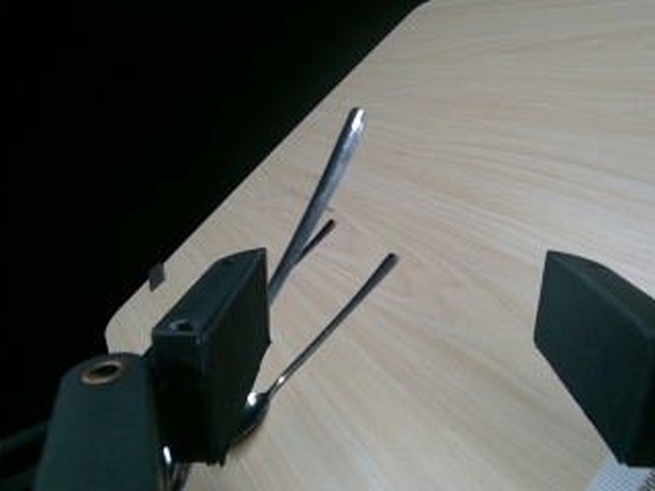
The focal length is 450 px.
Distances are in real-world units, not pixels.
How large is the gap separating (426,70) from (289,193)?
0.666 ft

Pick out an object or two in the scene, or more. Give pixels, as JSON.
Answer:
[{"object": "spoon handles", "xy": [322, 201]}]

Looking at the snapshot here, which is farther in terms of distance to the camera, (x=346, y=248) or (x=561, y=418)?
(x=346, y=248)

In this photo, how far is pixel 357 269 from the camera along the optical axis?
0.345m

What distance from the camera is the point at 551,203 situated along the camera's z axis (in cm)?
27.3

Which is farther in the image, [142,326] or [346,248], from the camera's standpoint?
[142,326]

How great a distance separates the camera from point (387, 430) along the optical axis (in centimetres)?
24.5

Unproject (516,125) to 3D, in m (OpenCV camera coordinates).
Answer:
(0.148, -0.094, 0.338)

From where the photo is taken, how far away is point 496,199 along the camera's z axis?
0.998 ft

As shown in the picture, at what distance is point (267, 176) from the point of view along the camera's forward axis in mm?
550

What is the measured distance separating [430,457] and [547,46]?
0.356 metres

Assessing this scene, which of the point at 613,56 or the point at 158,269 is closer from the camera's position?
the point at 613,56

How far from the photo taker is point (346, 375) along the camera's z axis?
287mm

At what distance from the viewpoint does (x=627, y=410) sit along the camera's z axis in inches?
2.63

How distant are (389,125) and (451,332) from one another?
0.262 m

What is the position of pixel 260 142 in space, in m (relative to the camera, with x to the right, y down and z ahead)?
(-0.101, -0.158, 0.691)

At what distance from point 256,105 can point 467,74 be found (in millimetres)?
346

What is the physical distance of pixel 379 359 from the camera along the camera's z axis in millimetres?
279
